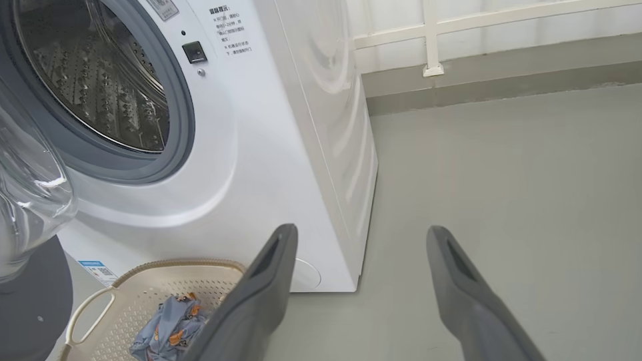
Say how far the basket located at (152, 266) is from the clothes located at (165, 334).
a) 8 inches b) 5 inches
b
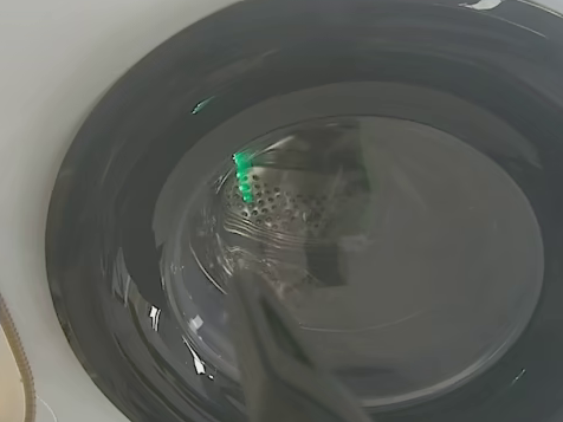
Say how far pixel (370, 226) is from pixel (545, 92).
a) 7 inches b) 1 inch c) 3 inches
a
